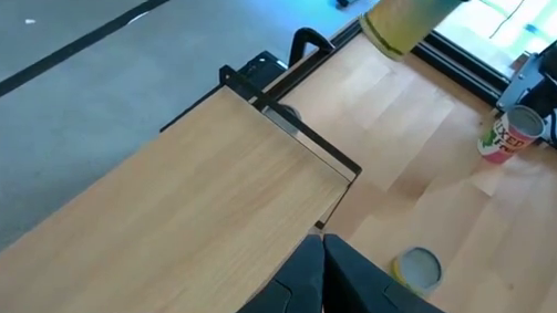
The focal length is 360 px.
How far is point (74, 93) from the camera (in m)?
1.61
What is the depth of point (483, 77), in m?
0.73
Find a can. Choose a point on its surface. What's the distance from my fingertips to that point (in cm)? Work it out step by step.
Where the fingertips would meet: at (318, 250), depth ≈ 11.0 cm
Can: at (517, 128), depth ≈ 58.3 cm
Ahead = object depth − fingertip depth = 58.3 − 11.0 = 47.3 cm
Right of the fingertips ≈ 37.1 cm
Down from the fingertips ≈ -11.6 cm
Straight-line distance = √(ahead² + right² + down²) = √(47.3² + 37.1² + (-11.6)²) = 61.2 cm
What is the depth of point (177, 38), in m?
1.85
